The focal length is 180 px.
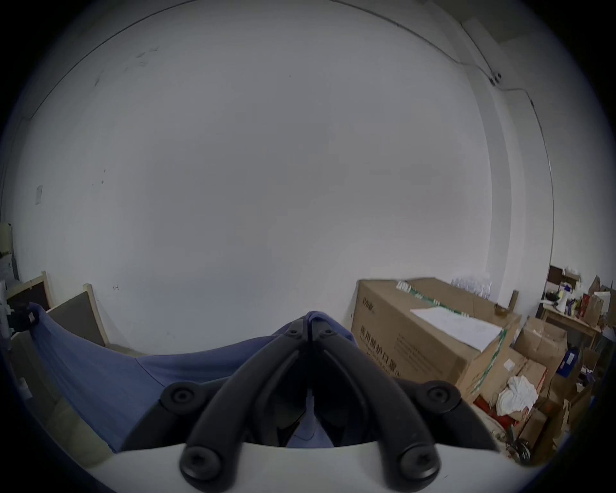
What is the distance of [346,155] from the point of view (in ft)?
2.369

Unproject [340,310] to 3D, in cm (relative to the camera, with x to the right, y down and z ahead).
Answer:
(15.6, 30.5, 83.4)

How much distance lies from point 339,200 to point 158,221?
78.7 cm

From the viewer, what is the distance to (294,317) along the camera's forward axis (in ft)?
2.595

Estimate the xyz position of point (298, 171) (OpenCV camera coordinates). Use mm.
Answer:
(-39, -304, 694)

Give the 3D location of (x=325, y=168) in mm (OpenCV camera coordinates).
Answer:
(72, -326, 714)

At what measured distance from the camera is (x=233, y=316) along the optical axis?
0.731m

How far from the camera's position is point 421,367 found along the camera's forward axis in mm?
384

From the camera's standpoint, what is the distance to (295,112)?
0.647 metres

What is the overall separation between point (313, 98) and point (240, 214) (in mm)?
619

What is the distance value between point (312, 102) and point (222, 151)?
1.470 ft

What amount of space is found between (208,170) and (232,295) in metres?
0.528

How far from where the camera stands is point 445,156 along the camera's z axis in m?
0.840

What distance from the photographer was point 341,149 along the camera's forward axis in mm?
714

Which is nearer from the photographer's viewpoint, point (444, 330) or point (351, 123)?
point (444, 330)

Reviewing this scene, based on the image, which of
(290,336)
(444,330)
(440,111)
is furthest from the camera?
(440,111)

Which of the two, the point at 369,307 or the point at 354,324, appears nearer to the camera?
the point at 369,307

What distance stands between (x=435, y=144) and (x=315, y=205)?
876mm

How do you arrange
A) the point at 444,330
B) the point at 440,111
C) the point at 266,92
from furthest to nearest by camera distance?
the point at 440,111 > the point at 266,92 > the point at 444,330

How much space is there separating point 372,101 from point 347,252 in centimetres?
78.8

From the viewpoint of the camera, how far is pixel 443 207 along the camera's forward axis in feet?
2.889

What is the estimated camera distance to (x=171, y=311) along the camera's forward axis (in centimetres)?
66.5
